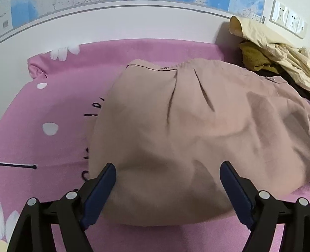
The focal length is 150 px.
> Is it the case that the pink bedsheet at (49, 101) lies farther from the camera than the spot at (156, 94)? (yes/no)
yes
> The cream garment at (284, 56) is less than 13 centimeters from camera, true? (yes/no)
no
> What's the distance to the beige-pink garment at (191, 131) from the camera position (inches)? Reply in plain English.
The distance between the lens and the beige-pink garment at (191, 131) is 6.7 inches.
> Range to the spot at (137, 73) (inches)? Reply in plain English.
The spot at (137, 73) sits 9.0 inches from the camera.
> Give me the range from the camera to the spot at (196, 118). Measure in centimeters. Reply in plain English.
From where the picture was taken, the spot at (196, 118) is about 18.0 centimeters away.
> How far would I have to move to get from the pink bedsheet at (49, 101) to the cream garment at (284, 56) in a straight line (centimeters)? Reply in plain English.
The Euclidean distance from the pink bedsheet at (49, 101) to the cream garment at (284, 56) measures 62.8 centimeters.
